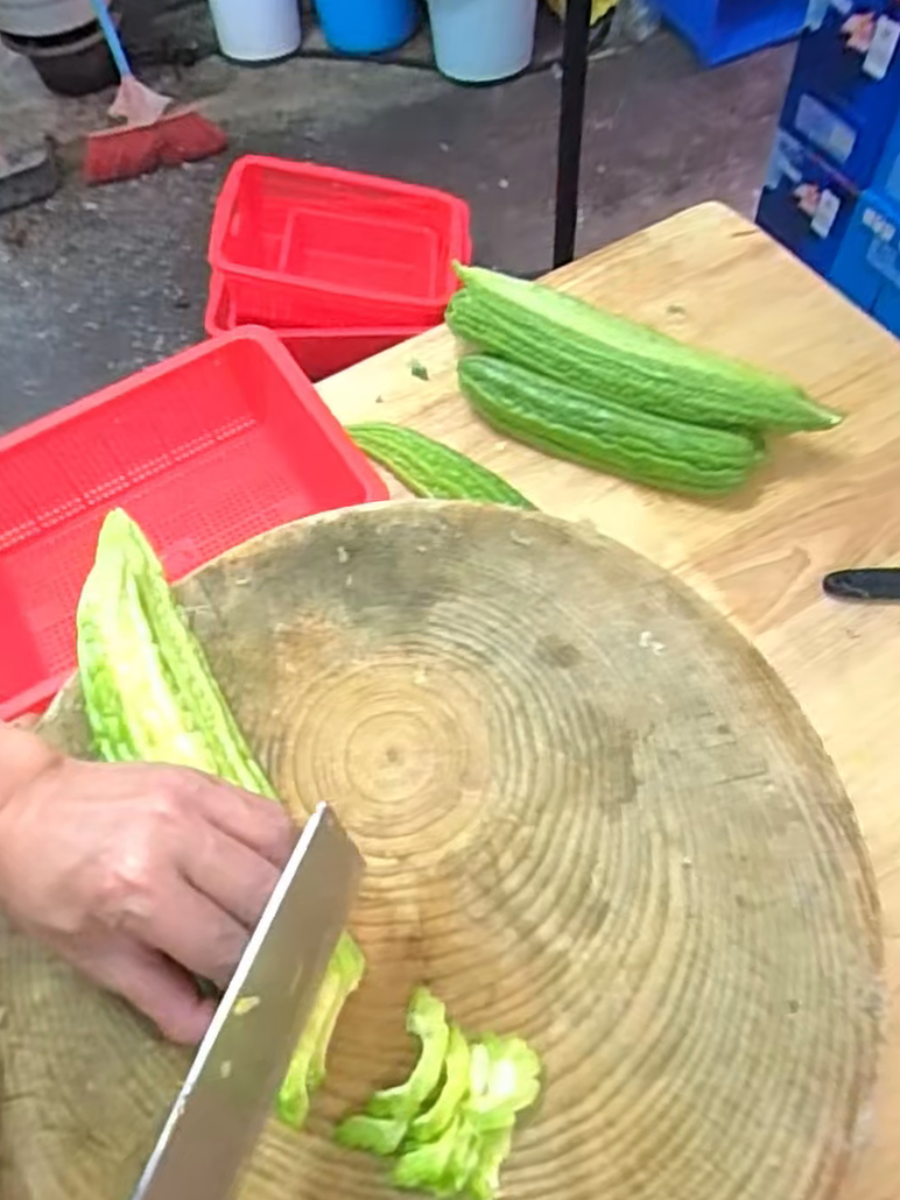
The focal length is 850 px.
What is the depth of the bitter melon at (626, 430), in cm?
65.9
